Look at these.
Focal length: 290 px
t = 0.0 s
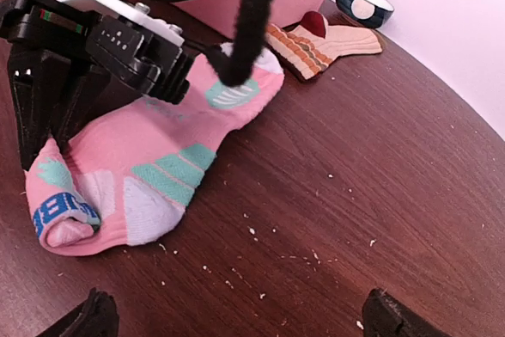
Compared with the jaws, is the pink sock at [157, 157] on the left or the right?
Looks like left.
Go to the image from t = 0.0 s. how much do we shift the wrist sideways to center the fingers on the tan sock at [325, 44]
It's 12.4 cm right.
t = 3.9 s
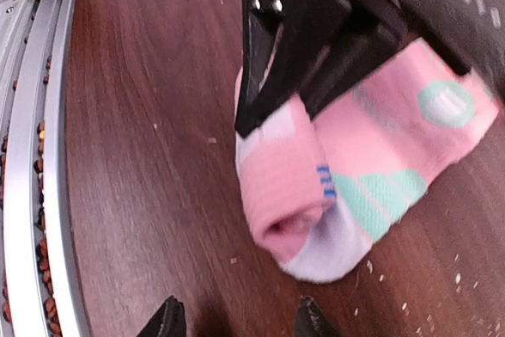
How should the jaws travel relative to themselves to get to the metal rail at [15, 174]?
The move is 13.2 cm left, 2.0 cm up and 6.0 cm forward.
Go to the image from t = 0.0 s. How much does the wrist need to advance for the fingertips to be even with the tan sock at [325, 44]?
Approximately 34.3 cm.
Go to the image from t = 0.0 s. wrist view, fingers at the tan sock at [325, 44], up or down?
Shift up, then it points at the tan sock at [325, 44].
